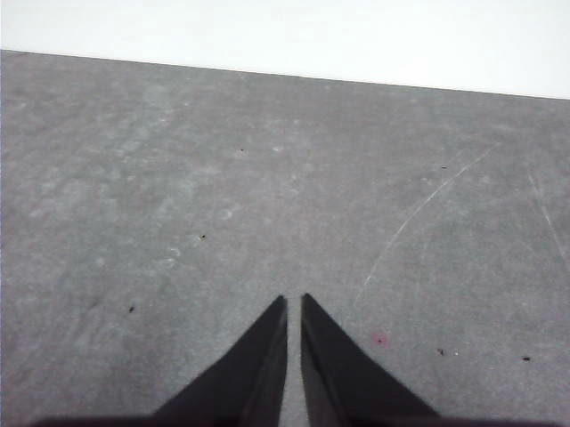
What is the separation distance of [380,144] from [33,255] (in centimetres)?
37.4

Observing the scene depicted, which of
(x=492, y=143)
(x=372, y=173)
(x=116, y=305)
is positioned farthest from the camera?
(x=492, y=143)

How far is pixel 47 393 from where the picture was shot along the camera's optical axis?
21.0 cm

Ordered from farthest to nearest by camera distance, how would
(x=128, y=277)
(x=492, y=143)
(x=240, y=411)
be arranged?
(x=492, y=143) > (x=128, y=277) > (x=240, y=411)

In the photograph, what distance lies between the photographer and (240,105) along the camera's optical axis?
566mm

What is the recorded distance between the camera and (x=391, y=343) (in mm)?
251

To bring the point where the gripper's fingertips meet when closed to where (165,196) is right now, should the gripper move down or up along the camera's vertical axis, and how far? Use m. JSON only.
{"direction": "up", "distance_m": 0.044}

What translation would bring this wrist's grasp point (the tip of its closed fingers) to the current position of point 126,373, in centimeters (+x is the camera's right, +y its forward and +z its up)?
(-9.2, 9.9, -5.9)

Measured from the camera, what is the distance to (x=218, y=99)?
580 mm

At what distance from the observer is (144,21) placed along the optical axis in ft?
2.164

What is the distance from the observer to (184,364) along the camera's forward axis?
230 millimetres

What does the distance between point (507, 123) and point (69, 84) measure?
631 millimetres

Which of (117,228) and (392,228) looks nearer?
(117,228)

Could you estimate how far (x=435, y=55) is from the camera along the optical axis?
0.646 meters

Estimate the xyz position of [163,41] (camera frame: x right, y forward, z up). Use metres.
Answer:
(-0.215, 0.673, 0.286)

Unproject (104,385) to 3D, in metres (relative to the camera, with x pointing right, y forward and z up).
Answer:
(-0.100, 0.216, -0.093)

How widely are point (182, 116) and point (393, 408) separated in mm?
500

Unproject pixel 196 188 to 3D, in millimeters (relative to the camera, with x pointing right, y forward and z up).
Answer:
(-91, 382, 23)

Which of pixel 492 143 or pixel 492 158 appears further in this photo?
pixel 492 143

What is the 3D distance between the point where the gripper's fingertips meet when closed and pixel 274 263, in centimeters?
18.1

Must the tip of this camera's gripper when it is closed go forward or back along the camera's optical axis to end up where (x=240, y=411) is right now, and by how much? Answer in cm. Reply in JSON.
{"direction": "back", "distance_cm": 5.6}

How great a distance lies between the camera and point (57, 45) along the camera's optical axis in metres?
0.693

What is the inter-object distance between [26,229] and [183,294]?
0.147 meters

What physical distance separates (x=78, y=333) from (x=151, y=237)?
9.5 centimetres

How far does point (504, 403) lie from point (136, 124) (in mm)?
455

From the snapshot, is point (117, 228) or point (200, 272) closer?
point (200, 272)

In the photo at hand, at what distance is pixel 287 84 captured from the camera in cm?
65.1
